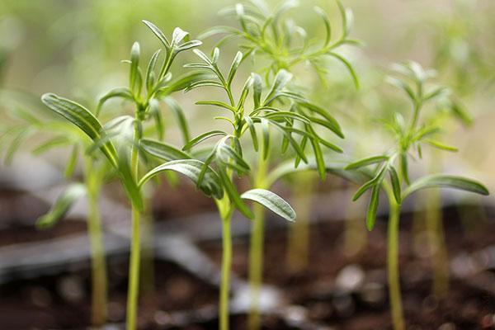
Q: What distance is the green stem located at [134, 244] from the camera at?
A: Somewhere near 25.5 centimetres.
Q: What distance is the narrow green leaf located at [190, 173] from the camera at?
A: Somewhere near 22.3 centimetres.
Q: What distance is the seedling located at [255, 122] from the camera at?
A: Somewhere near 23.1 centimetres.
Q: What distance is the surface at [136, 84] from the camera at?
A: Somewhere near 24.1 centimetres.
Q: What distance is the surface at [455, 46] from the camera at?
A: Somewhere near 31.5 centimetres.
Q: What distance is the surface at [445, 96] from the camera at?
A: Somewhere near 27.4 centimetres.
